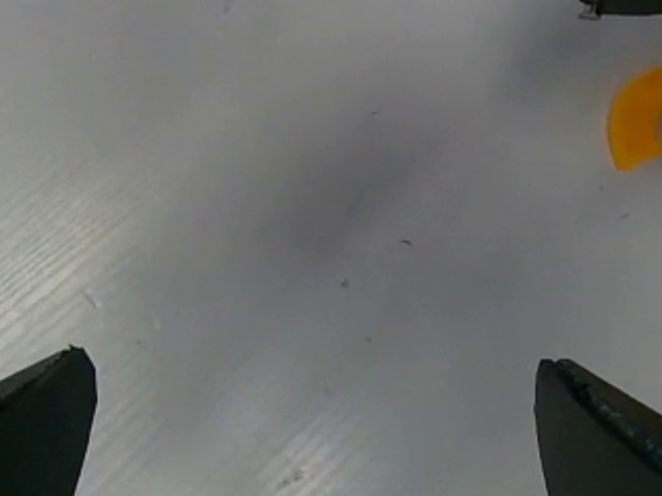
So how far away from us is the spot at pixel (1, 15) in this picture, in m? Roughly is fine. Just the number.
0.28
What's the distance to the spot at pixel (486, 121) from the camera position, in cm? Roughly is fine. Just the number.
31
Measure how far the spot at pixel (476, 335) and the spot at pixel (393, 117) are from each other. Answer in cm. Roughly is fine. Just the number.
9
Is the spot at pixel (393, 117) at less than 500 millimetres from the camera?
yep
